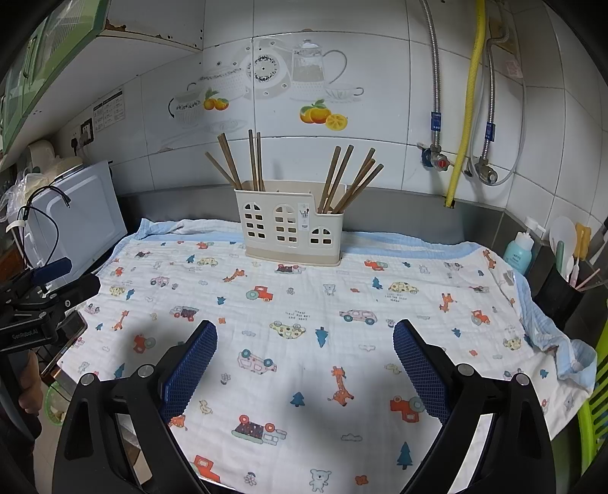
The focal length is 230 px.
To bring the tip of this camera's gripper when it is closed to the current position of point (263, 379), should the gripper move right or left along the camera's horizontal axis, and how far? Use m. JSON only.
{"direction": "left", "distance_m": 0.050}

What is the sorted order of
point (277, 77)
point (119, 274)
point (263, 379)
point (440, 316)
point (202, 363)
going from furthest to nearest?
point (119, 274)
point (277, 77)
point (440, 316)
point (263, 379)
point (202, 363)

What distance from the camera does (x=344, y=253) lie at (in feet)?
1.57

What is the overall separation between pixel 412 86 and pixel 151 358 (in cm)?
67.7

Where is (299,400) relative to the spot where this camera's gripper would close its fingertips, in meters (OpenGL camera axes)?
(-0.005, -0.126, -0.104)

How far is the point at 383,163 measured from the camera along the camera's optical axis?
1.516ft

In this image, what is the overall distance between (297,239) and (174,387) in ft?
1.20

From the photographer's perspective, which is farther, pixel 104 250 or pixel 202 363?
pixel 104 250

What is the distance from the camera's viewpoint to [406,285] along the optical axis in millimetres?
386

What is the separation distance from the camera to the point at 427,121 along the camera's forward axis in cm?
38.7

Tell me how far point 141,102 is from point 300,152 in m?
0.47

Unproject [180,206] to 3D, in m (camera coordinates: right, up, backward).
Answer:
(-0.326, 0.140, -0.552)

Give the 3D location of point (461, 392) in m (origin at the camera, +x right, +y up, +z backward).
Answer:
(0.053, -0.045, -0.056)

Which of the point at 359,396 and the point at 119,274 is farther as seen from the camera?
the point at 119,274

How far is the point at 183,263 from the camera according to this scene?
45.2 cm

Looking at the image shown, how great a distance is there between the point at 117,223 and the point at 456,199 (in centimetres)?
90.8

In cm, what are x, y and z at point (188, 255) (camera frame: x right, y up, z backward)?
(-25.6, 0.7, -47.7)

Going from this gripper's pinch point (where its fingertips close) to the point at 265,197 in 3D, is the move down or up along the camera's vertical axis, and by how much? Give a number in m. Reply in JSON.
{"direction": "up", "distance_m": 0.140}

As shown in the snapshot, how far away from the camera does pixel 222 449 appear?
0.17 metres

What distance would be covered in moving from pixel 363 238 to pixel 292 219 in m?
0.19

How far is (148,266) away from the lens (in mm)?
444

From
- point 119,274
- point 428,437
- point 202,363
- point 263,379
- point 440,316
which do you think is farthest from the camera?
point 119,274

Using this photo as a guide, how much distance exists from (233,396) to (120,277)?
0.39m

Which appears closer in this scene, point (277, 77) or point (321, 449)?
point (321, 449)

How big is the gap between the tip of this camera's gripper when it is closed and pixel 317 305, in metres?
0.23

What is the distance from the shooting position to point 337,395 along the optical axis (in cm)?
23.7

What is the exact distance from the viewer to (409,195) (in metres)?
0.47
